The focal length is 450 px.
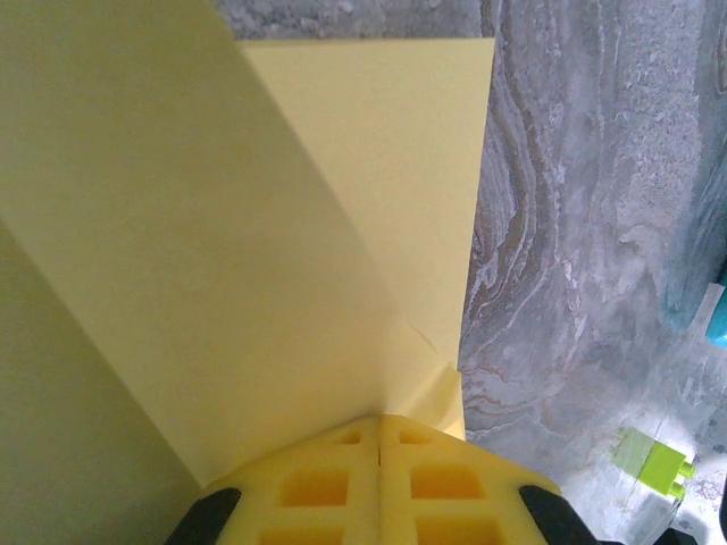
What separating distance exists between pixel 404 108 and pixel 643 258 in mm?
143

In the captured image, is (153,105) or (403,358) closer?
(153,105)

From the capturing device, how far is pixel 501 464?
69 mm

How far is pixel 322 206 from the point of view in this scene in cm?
6.7

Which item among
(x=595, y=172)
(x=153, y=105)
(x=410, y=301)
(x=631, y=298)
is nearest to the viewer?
(x=153, y=105)

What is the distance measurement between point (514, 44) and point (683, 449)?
0.497 meters

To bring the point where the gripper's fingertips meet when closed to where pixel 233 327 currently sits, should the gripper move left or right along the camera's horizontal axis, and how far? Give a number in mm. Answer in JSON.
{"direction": "left", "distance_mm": 21}

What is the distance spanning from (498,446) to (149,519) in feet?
0.345

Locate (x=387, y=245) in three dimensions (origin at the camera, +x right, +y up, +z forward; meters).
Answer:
(0.003, 0.005, 0.079)

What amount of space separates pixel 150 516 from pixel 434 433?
0.154 feet

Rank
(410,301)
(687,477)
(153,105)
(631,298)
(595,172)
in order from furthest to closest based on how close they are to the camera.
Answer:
(687,477)
(631,298)
(595,172)
(410,301)
(153,105)

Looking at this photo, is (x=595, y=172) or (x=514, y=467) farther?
(x=595, y=172)

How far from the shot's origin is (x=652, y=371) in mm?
242

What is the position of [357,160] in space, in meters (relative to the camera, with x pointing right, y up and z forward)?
(-0.002, 0.017, 0.069)

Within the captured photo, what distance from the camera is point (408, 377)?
94mm

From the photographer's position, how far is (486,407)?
0.124 metres

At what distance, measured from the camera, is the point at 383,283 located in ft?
0.265

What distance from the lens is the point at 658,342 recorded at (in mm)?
230

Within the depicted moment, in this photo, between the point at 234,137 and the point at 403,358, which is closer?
the point at 234,137

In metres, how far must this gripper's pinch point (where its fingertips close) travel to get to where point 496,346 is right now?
0.043

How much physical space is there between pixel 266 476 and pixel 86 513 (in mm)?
24

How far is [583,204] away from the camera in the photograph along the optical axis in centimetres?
12.3

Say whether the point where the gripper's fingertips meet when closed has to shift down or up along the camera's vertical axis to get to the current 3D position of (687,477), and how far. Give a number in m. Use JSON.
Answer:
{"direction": "down", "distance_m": 0.109}

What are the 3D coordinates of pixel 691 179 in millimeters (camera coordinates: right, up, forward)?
(131, 38, 179)

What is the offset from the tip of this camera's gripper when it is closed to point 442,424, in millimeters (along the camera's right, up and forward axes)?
(16, -2, 15)

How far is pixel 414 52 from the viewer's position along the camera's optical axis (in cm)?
6.9

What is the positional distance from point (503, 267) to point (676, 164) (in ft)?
0.345
